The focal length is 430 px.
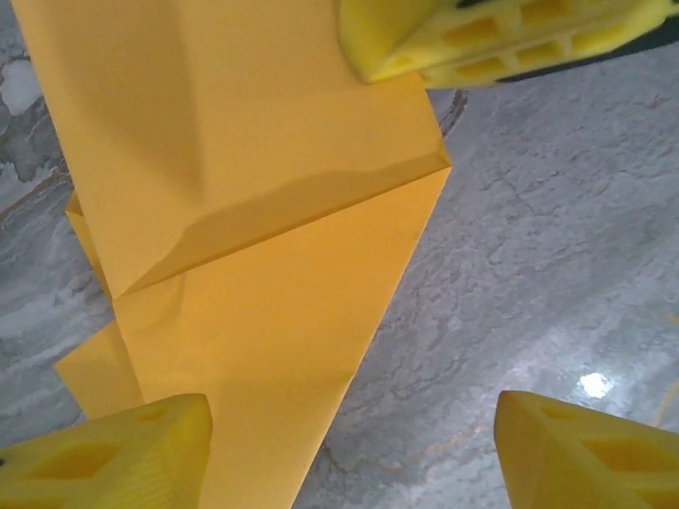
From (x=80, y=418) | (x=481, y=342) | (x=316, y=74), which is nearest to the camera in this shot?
(x=316, y=74)

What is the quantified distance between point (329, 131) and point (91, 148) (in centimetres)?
6.7

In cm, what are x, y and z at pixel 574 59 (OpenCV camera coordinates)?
(5.4, -4.4, 9.7)

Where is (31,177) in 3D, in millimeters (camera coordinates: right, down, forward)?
(-100, -25, 140)

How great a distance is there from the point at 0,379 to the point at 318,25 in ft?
0.441

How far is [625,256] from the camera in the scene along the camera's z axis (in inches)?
6.37

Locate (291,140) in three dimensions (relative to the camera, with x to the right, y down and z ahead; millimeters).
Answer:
(-11, -27, 101)

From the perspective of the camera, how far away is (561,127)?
169 millimetres

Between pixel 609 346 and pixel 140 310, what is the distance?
0.515 feet

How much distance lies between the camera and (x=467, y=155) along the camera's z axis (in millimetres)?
161

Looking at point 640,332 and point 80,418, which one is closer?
point 80,418

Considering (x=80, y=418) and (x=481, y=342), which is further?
(x=481, y=342)

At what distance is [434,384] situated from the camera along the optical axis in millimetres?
143

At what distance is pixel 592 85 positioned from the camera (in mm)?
175

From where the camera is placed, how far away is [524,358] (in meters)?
0.149

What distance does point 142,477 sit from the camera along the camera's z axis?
0.065m

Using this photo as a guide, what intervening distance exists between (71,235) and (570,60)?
150 mm

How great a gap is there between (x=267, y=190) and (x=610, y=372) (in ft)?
0.452

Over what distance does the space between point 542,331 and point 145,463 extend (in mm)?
133

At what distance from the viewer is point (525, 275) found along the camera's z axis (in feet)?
0.508

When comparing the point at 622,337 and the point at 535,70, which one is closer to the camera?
the point at 535,70

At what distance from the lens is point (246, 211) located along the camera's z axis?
104 mm

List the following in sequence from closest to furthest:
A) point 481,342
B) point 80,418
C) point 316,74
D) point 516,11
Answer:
point 516,11, point 316,74, point 80,418, point 481,342
